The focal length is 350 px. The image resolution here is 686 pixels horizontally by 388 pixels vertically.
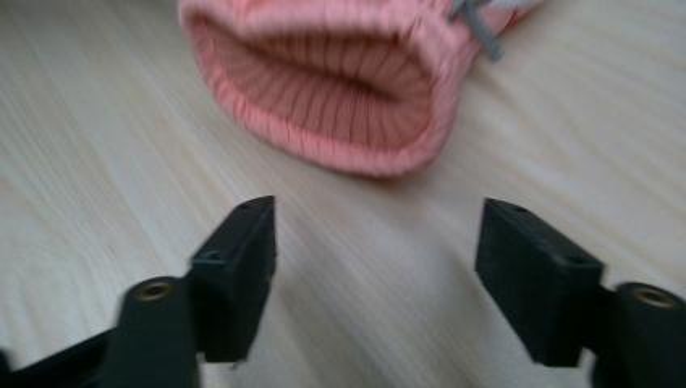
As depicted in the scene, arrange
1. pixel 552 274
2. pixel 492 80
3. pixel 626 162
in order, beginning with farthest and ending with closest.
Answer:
pixel 492 80, pixel 626 162, pixel 552 274

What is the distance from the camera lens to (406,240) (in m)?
0.12

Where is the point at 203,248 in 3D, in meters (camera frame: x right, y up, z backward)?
(-0.027, -0.011, -0.069)

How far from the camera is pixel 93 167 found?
0.14 meters

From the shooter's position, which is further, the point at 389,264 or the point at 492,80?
the point at 492,80

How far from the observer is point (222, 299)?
2.55 inches

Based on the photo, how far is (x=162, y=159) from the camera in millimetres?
138

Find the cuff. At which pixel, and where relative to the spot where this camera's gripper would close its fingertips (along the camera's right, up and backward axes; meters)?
[324, 89], offset (-0.015, 0.043, -0.010)

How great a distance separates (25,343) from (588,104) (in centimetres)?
21.9

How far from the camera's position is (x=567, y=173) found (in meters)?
0.13

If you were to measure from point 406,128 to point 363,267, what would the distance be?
4.8 cm

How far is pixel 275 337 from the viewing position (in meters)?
0.10

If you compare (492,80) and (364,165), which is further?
(492,80)

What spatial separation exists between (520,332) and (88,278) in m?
0.13

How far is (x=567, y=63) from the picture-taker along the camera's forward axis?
0.16 m

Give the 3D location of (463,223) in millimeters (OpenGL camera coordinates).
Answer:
(42, -10, -122)

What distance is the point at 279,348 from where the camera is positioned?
0.340 ft

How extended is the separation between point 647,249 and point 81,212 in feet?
0.65
